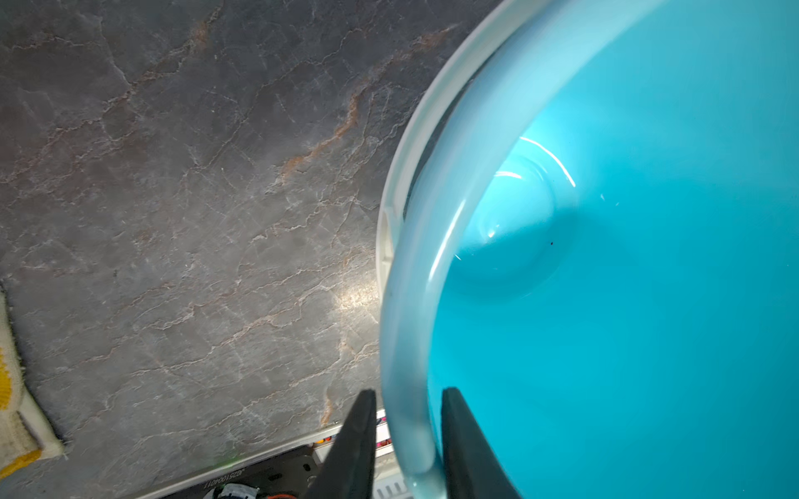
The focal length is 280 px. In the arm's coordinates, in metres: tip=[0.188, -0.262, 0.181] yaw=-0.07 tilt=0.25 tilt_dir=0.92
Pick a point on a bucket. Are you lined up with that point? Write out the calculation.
Bucket: pixel (589, 233)
Where the gripper would land: (403, 404)
Offset right in the image ≈ 0.128 m
Offset up in the image ≈ 0.035 m
Image right, in the arm's axes = (cos(yaw), sin(yaw)) = (cos(-0.07), sin(-0.07)) = (0.998, -0.070)
Image up, in the arm's axes = (-sin(yaw), cos(yaw)) = (0.070, 0.998)
Move = offset right · image right + offset up · image up = 0.128 · (0.998, -0.070) + 0.035 · (0.070, 0.998) = (0.130, 0.026) m
Goal = tip + move = (0.188, -0.262) + (0.130, 0.026) = (0.318, -0.236) m
Distance to move = √(0.130² + 0.026²) = 0.133 m
Lined up (within 0.02 m)? 0.133 ≥ 0.02, so no
